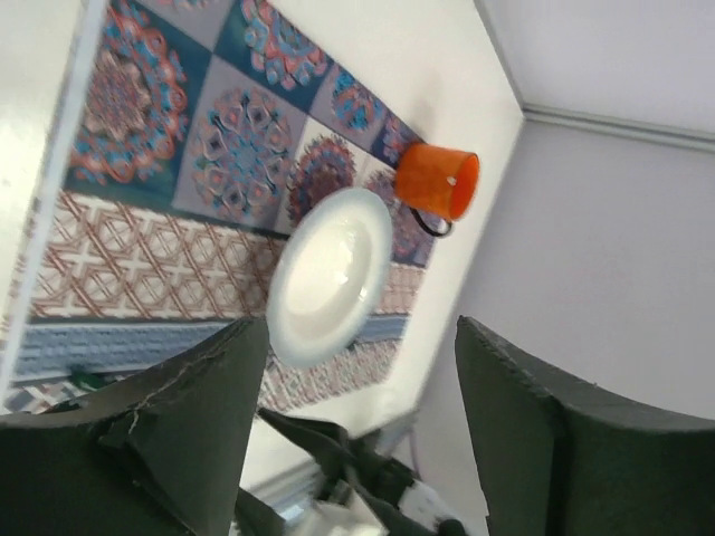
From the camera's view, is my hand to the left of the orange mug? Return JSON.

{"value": true}

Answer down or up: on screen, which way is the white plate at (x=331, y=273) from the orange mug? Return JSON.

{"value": "down"}

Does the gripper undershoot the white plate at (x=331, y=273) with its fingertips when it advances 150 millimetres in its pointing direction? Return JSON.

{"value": true}

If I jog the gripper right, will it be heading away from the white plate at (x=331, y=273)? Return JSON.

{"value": true}

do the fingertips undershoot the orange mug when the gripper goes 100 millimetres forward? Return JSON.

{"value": true}

